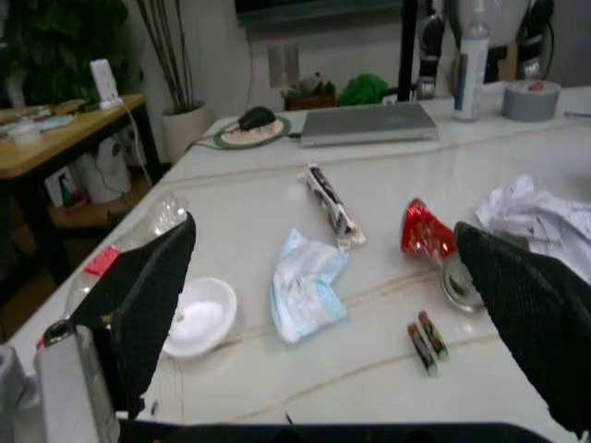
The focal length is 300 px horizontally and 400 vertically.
> Distance from the pale blue face mask @ column 307, row 281 to point column 120, row 382? Measure in centimeters. Round it. Reply in plain English.
Between point column 120, row 382 and the pale blue face mask @ column 307, row 281, the distance is 30 cm.
> Between the pale blue face mask @ column 307, row 281 and point column 543, row 66, which is at greater depth? Reply in plain English.
Comparing how far the pale blue face mask @ column 307, row 281 and point column 543, row 66 are from the camera, the farther is point column 543, row 66.
> Need depth of point column 237, row 297 from the camera. Measure in centimeters. Round it. Reply in plain English.
From where the picture was taken, point column 237, row 297 is about 37 cm away.
> Is point column 120, row 382 less than 10 cm out from the lens? Yes or no?
Yes
